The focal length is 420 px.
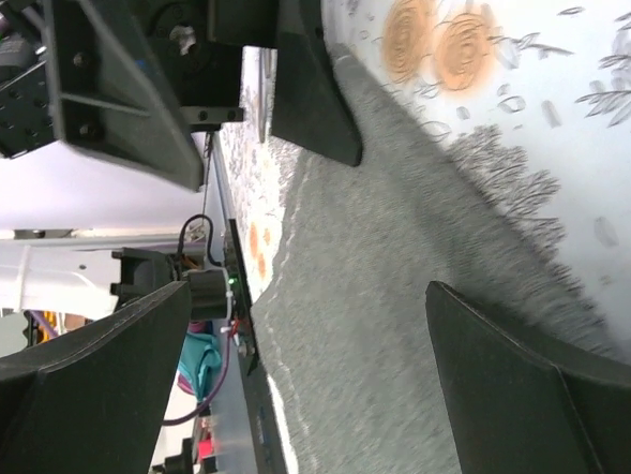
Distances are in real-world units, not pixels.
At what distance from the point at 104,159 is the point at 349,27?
14.7 centimetres

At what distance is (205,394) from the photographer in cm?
79.3

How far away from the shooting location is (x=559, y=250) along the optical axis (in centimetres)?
11.8

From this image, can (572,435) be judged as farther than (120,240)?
No

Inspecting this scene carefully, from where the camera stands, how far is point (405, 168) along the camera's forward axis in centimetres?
18.3

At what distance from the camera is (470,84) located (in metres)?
0.148

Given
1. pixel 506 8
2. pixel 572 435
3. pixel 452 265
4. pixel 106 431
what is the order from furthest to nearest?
1. pixel 452 265
2. pixel 506 8
3. pixel 106 431
4. pixel 572 435

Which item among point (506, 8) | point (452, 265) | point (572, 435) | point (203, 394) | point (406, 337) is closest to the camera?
point (572, 435)

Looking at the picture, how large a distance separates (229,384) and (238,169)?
32.2cm

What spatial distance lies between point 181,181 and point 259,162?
268mm

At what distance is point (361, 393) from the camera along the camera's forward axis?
22.3 centimetres

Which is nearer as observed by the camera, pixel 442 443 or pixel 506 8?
pixel 506 8

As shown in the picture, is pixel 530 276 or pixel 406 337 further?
pixel 406 337

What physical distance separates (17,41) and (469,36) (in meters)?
0.278

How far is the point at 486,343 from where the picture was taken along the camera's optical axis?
3.85 inches

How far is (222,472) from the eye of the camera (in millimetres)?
737

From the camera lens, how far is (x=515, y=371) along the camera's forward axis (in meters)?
0.084

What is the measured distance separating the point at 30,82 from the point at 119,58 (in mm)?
127

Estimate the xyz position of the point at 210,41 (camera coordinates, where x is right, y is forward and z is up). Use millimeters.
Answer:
(-57, 226, 106)

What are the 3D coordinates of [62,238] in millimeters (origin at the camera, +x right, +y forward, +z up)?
(-490, 803, -3)

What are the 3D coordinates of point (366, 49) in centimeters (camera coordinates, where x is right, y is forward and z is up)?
(2.6, 21.5, 9.6)

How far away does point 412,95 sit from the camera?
0.180m

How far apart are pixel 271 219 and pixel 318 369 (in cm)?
15.8
